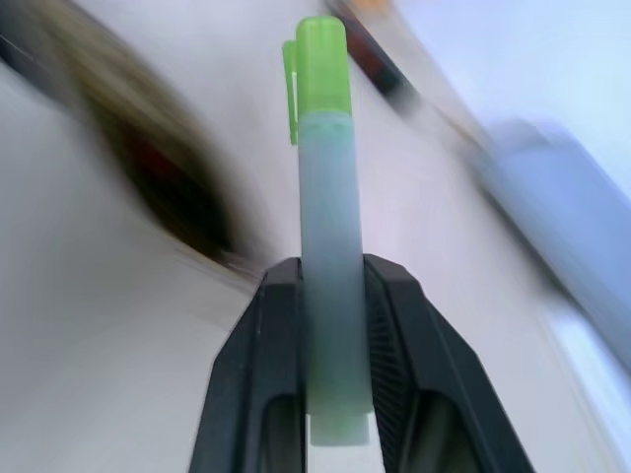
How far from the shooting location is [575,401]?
1.119 ft

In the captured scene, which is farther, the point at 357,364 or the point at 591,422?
the point at 591,422

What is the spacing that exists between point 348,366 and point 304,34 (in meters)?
0.09

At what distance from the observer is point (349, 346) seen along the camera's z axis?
0.273 feet

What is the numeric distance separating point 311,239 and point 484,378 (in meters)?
0.05

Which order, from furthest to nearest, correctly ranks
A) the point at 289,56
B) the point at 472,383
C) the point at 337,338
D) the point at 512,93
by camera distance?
the point at 512,93 → the point at 289,56 → the point at 337,338 → the point at 472,383

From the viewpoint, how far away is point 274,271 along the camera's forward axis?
87mm

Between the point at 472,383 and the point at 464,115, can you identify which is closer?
the point at 472,383

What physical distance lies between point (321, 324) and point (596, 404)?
0.40 metres

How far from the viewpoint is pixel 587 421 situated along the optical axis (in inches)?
13.20

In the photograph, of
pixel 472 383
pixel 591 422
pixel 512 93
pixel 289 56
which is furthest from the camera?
pixel 512 93

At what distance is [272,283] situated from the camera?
0.08 m

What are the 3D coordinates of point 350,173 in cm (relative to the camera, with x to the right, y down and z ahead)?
(1.0, -1.5, 9.8)

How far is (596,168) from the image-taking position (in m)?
0.44

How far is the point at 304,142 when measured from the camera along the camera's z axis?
0.335 ft

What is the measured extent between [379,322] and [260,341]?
2.4 centimetres

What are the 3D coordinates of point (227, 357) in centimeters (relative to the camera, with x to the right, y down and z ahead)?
(-1.4, 2.0, 6.4)

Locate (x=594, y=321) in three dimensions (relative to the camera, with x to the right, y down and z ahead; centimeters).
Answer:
(29.3, 9.0, 39.9)

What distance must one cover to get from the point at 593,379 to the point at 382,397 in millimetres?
406

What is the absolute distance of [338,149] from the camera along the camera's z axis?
100mm

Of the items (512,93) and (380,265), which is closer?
(380,265)

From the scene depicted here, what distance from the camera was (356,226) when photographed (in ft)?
0.31
